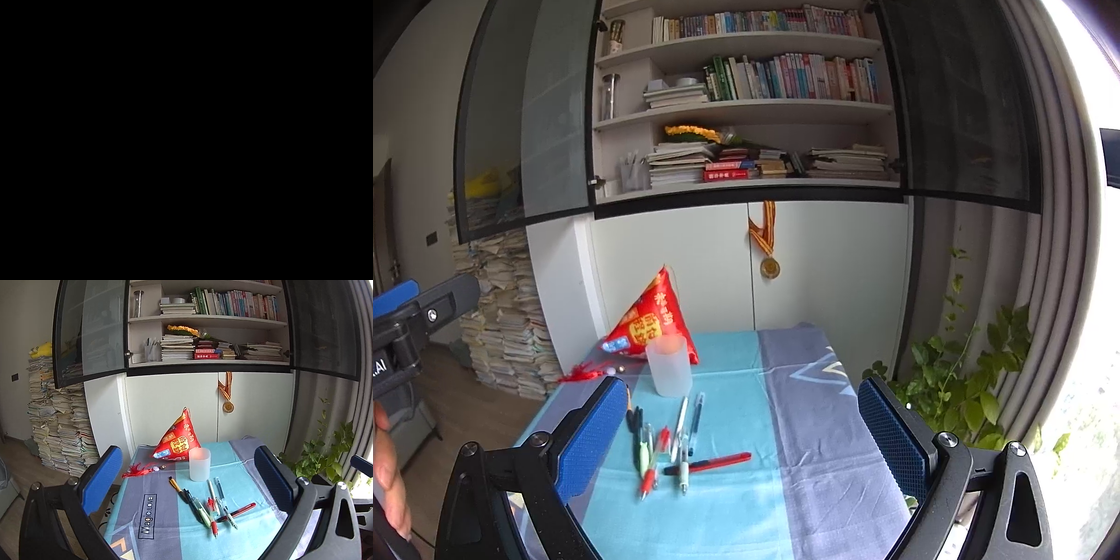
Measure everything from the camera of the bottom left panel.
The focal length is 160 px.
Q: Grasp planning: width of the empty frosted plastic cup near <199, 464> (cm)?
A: The estimated width of the empty frosted plastic cup near <199, 464> is 6.6 cm.
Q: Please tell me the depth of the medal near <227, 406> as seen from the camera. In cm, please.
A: The camera is separated from the medal near <227, 406> by 88.2 cm.
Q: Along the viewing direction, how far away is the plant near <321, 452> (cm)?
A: The depth of the plant near <321, 452> is 55.1 cm.
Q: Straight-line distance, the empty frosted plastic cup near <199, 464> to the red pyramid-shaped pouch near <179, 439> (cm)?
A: The vector from the empty frosted plastic cup near <199, 464> to the red pyramid-shaped pouch near <179, 439> has a length of 12.8 cm.
